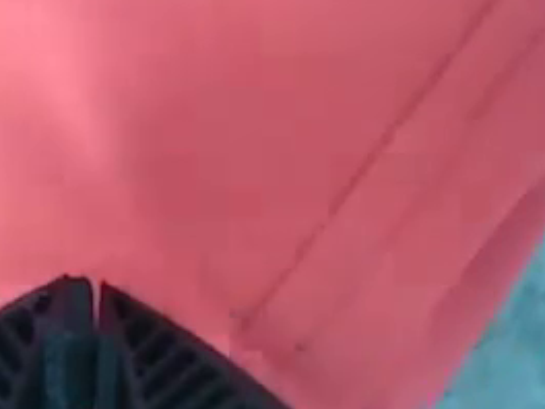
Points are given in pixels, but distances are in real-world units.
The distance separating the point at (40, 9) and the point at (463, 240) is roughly 8.2 cm.
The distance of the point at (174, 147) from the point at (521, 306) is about 6.9 cm.
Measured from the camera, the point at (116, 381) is 11.9 cm away.
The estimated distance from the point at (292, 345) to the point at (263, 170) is 3.1 cm.
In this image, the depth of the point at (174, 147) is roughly 15.3 cm.
